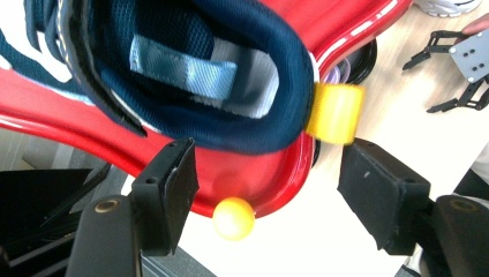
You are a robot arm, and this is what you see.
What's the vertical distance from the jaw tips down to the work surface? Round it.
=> 40 cm
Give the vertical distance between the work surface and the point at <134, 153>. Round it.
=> 36 cm
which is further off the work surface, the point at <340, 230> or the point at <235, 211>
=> the point at <235, 211>
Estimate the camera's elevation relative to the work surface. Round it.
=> 51 cm
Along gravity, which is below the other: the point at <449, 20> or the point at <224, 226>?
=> the point at <449, 20>
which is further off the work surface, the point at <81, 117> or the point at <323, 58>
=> the point at <81, 117>
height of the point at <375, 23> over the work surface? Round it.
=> 31 cm
